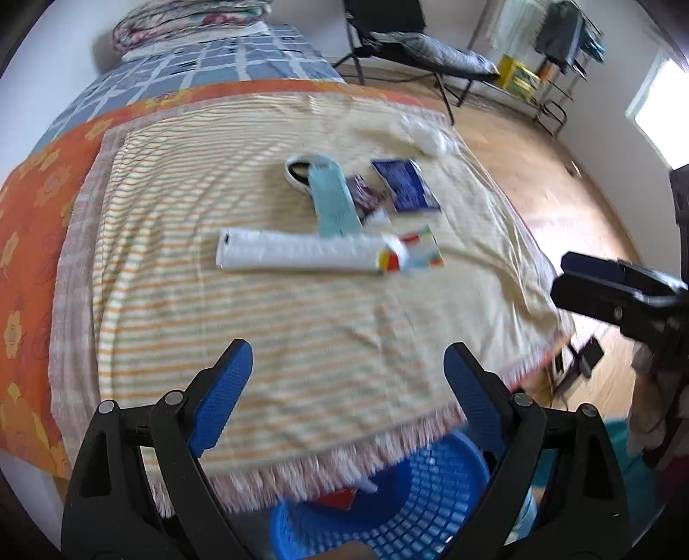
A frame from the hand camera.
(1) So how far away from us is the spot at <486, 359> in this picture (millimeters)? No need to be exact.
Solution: 229 millimeters
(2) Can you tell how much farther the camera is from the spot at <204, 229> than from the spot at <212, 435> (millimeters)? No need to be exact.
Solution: 156 millimeters
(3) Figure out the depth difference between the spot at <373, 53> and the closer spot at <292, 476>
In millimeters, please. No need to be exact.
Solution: 632 millimeters
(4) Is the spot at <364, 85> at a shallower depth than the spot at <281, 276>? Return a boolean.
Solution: False
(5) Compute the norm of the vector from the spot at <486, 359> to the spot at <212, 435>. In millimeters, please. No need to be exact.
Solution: 248 millimeters
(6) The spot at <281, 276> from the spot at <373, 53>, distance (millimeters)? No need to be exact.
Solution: 1045 millimeters
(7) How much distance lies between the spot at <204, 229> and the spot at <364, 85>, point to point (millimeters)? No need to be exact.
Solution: 1104 millimeters
